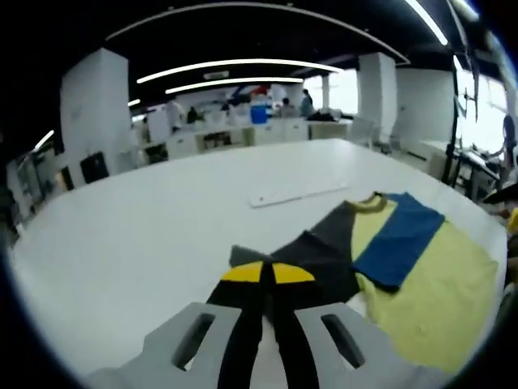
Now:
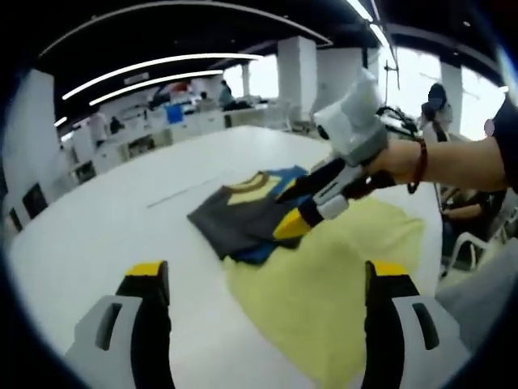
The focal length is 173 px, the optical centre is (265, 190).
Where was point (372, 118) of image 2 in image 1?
moved
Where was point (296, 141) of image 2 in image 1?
[398, 166]
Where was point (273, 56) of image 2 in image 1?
[353, 70]
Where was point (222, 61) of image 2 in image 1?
[303, 70]
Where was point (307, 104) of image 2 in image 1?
[387, 125]
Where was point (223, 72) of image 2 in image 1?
[303, 81]
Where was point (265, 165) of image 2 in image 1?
[377, 187]
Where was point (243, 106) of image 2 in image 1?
[326, 118]
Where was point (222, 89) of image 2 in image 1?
[304, 98]
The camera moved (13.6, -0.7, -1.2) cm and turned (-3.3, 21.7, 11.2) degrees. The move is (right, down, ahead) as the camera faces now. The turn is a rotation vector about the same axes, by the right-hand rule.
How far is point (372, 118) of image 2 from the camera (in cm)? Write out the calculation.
Same point in image 1: it moved, so can't triangulate
Depth: about 14.1 cm
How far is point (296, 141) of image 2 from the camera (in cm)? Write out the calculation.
Same point in image 1: (398, 166)
Lens distortion: too large to triangulate
Depth: about 76.3 cm
